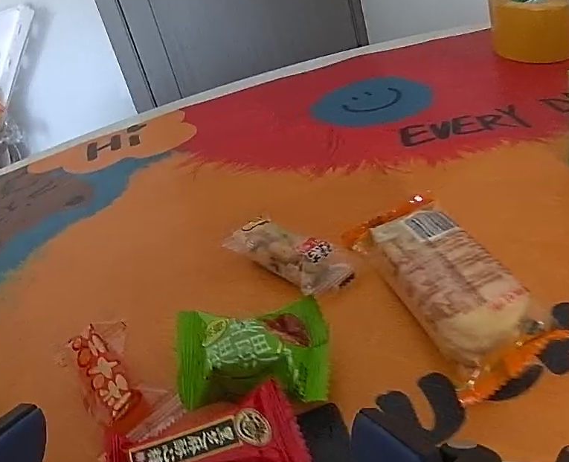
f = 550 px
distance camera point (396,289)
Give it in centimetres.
23.4 cm
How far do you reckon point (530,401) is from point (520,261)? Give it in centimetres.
7.9 cm
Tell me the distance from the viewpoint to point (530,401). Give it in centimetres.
18.2 cm
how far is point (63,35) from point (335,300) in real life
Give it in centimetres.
174.9 cm
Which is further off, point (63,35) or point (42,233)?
point (63,35)
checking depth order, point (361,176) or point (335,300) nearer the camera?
point (335,300)
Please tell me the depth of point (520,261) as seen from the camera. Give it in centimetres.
24.3 cm
